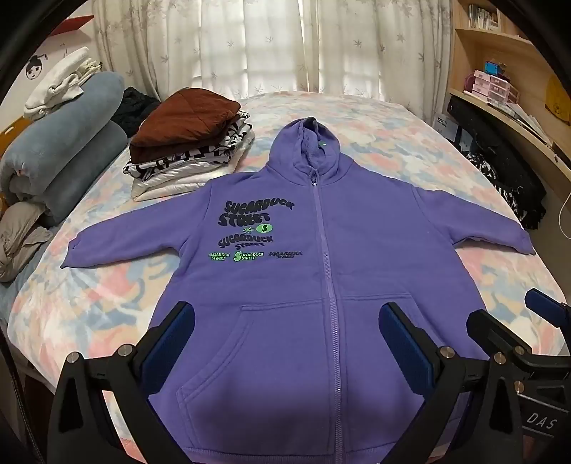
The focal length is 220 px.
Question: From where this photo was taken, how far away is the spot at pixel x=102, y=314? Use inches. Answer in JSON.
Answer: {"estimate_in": 10.1}

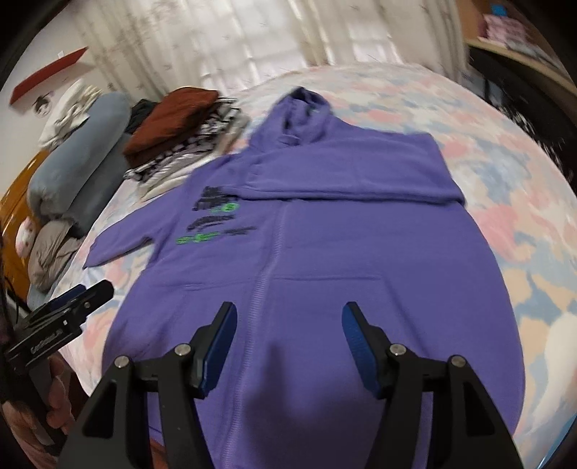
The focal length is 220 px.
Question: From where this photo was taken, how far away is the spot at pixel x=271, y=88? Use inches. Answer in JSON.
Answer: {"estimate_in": 33.5}

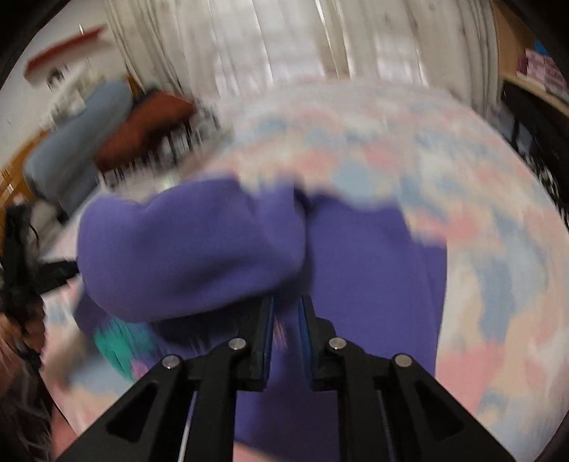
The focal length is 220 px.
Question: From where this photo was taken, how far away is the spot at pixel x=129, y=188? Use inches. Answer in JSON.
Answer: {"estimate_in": 16.7}

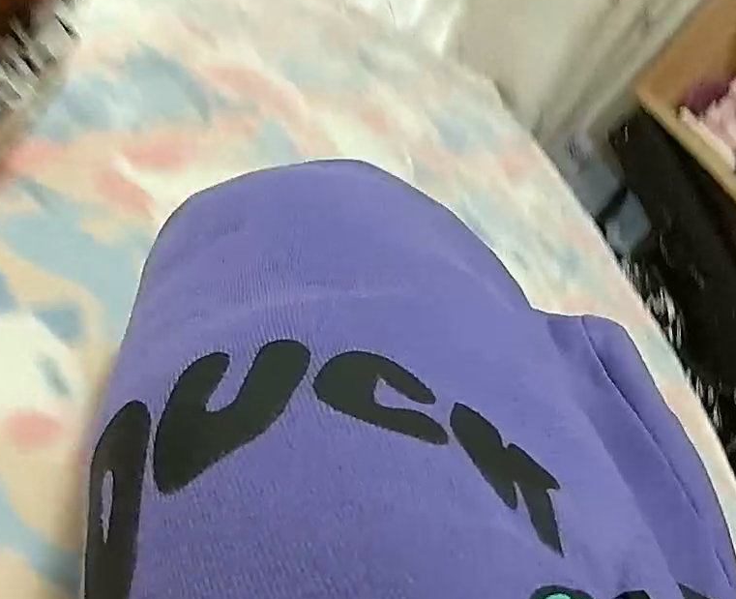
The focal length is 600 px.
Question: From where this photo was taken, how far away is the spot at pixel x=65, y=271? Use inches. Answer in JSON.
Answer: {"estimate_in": 13.6}

